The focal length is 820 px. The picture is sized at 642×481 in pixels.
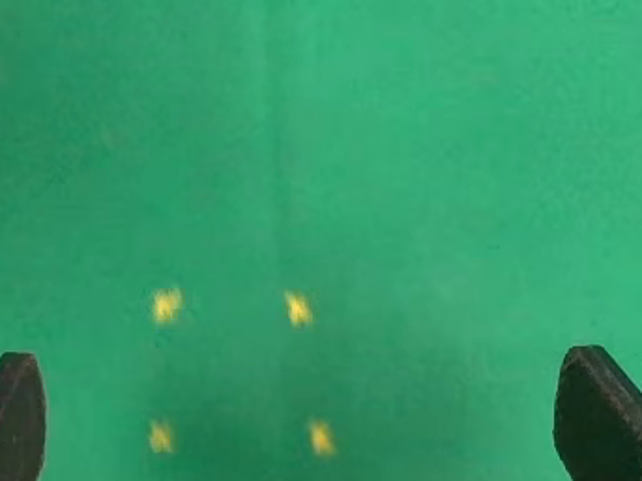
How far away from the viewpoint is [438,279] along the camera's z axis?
38.4 centimetres

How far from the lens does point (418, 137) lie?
397mm

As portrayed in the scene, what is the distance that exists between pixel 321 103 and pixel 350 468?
0.171 meters

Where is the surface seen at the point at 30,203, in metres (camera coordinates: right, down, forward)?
(-0.138, -0.018, 0.380)

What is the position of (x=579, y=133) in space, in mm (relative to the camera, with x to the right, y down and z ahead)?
(120, -49, 402)

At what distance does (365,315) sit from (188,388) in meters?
0.089

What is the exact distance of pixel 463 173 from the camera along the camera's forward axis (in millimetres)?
395

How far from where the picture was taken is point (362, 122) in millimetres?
397

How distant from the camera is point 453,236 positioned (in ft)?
1.275

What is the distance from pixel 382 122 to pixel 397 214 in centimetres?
4.5

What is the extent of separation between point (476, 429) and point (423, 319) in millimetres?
55

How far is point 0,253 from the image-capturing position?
37.5 centimetres

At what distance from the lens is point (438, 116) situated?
0.400 metres

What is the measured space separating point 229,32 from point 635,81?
0.639 feet

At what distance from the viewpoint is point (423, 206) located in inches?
15.38

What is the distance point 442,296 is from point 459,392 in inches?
1.75

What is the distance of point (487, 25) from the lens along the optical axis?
41.1cm

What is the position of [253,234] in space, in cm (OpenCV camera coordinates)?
(-3.2, -0.2, 38.4)
